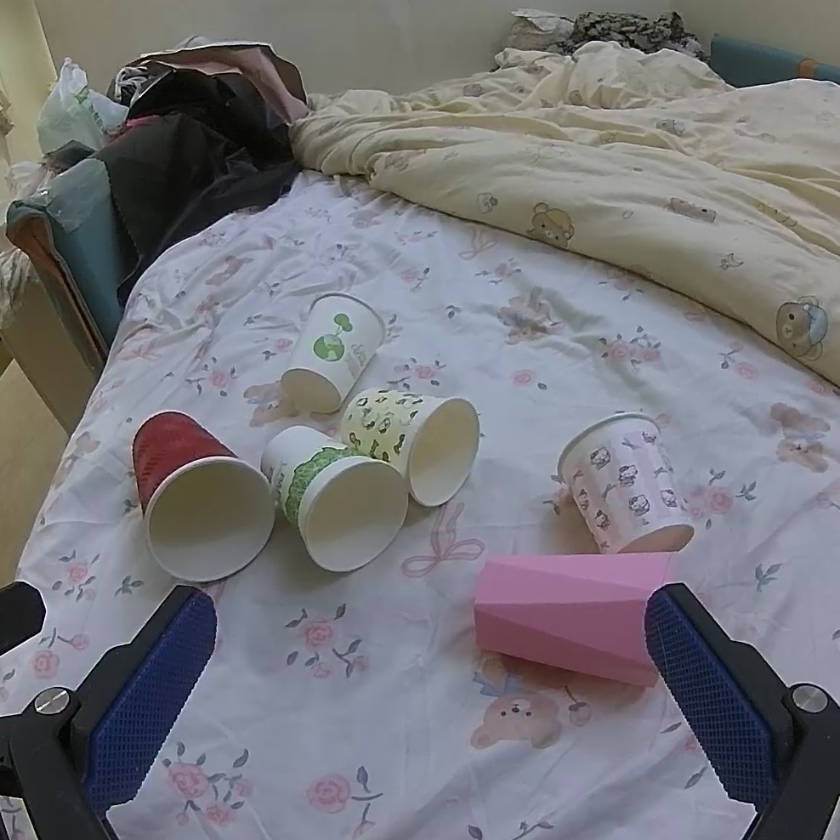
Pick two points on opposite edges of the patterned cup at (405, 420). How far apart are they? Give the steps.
Actual size ≈ 8.7 cm
Endpoints: (368, 389), (469, 473)
Size in the image = sqrt((469 - 368)^2 + (473 - 389)^2) = 131 px
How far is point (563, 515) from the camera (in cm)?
32.1
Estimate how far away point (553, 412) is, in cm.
38.8
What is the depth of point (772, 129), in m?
0.585
